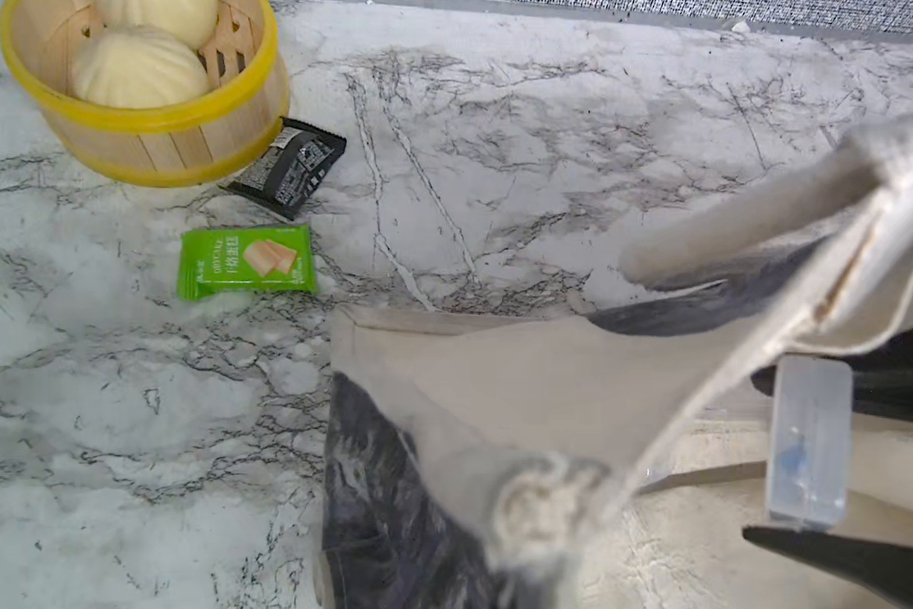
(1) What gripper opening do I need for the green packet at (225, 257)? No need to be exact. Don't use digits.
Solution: forty-one millimetres
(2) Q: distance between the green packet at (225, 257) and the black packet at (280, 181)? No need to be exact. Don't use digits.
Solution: sixty-two millimetres
